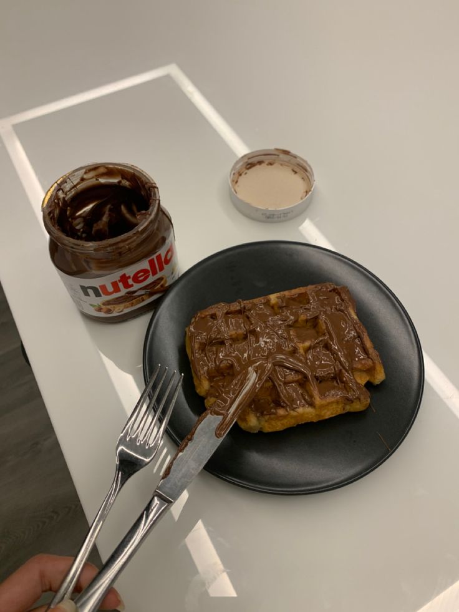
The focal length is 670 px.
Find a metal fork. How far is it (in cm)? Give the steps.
Pixel: (127, 463)
Edges: (54, 607), (174, 371)
Apparent size = sqrt((174 - 54)^2 + (607 - 371)^2) = 265 px
Physical size ≈ 16.7 cm
Depth = focal length * physical size / apparent size = 670 * 16.7 / 265 = 42.2 cm
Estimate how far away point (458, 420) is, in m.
0.47
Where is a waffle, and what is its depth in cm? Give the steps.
Pixel: (290, 354)
Edges: (188, 350), (380, 361)
Apparent size = sqrt((380 - 188)^2 + (361 - 350)^2) = 192 px
Physical size ≈ 13.0 cm
Depth = focal length * physical size / apparent size = 670 * 13.0 / 192 = 45.4 cm
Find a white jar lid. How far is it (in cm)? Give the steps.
Pixel: (271, 184)
Edges: (229, 184), (314, 184)
Apparent size = 314 - 229 = 85 px
Physical size ≈ 7.2 cm
Depth = focal length * physical size / apparent size = 670 * 7.2 / 85 = 56.8 cm
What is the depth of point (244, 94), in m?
0.66
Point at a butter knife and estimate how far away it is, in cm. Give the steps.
Pixel: (166, 493)
Edges: (78, 611), (258, 370)
Apparent size = sqrt((258 - 78)^2 + (611 - 370)^2) = 301 px
Physical size ≈ 18.2 cm
Depth = focal length * physical size / apparent size = 670 * 18.2 / 301 = 40.5 cm
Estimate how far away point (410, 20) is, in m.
0.67
